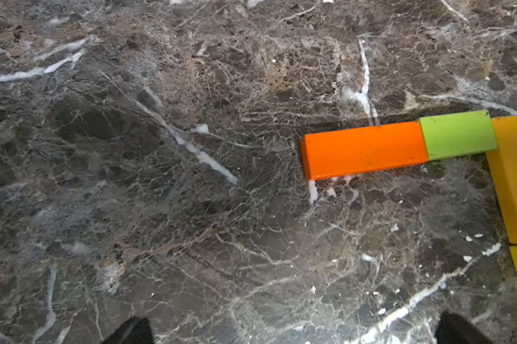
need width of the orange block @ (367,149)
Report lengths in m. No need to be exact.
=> about 0.03 m
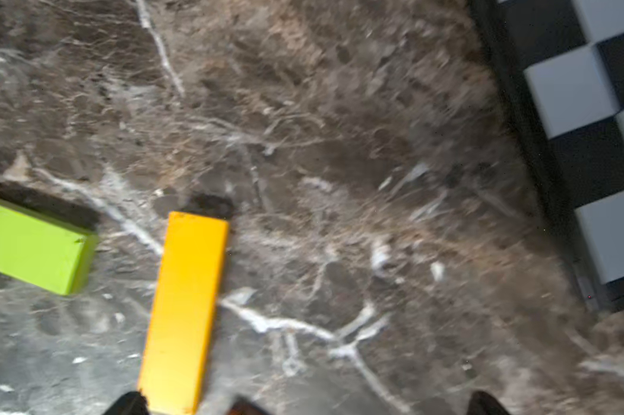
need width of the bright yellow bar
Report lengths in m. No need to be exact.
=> about 0.03 m
